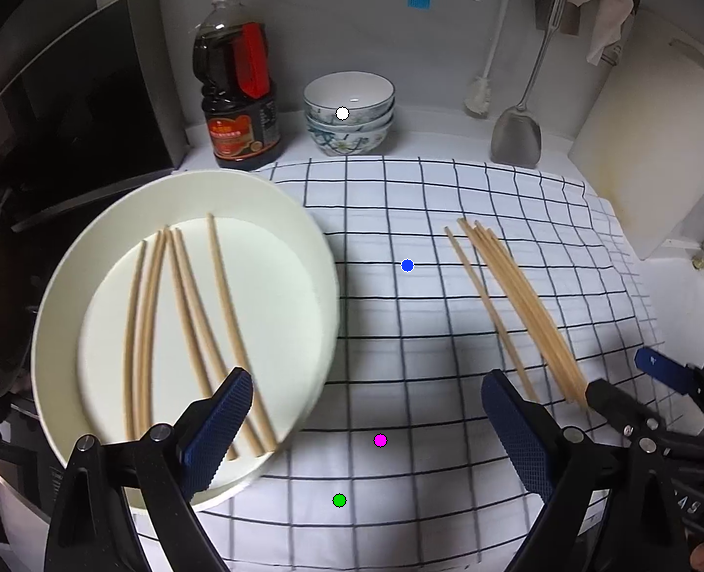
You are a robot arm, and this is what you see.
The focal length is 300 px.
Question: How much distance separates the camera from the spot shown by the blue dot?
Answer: 11.7 in

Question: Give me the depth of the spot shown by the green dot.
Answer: 7.1 in

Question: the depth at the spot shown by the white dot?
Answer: 12.0 in

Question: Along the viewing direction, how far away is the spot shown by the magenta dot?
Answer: 8.2 in

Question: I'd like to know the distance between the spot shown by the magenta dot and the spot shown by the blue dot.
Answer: 6.7 in

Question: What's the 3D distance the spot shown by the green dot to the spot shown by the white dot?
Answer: 14.8 in

